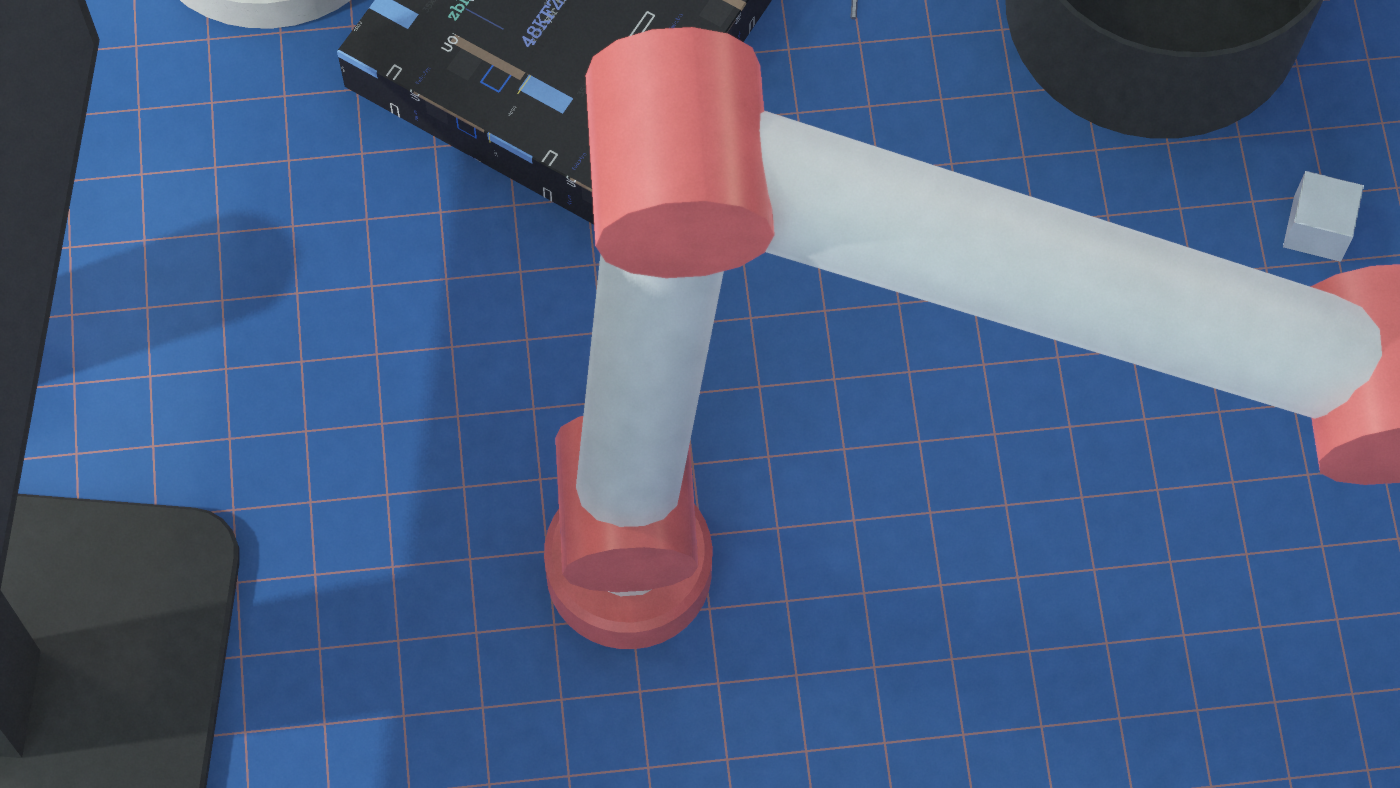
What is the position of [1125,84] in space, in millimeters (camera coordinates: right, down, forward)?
(223, -162, 1536)

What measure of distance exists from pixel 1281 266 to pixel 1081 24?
17.3cm

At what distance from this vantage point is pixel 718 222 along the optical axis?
103.8cm

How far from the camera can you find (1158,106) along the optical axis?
1550 mm

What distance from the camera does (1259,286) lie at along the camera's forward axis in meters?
1.132

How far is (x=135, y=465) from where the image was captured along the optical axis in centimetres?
150.8

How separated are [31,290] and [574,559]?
27.8 centimetres

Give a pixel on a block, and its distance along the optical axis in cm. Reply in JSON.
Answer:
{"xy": [1323, 216], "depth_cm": 153.4}

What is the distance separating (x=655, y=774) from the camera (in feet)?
4.750

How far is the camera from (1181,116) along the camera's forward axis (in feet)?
5.120

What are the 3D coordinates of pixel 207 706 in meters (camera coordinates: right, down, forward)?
(-0.243, 0.154, 1.449)

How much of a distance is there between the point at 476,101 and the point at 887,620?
34.8 centimetres

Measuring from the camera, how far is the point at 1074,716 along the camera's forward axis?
1461 mm

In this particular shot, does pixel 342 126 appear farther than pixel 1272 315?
Yes

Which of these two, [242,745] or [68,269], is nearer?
[242,745]

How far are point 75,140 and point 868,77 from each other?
439mm

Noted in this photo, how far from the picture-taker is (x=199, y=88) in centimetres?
159.1

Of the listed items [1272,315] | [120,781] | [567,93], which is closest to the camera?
[1272,315]
